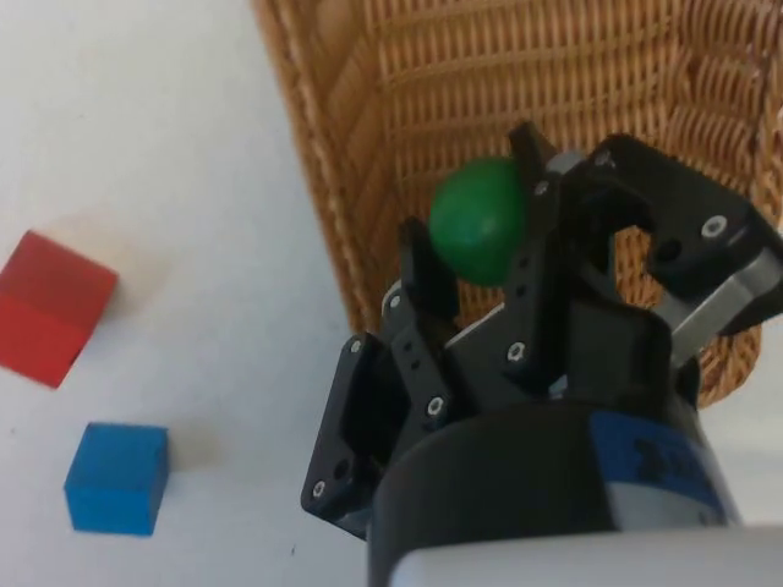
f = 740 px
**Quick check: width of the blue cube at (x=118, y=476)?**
approximately 6.0 cm

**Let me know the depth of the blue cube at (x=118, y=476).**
approximately 45.3 cm

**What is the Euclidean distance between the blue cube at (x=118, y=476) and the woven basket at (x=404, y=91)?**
approximately 29.1 cm

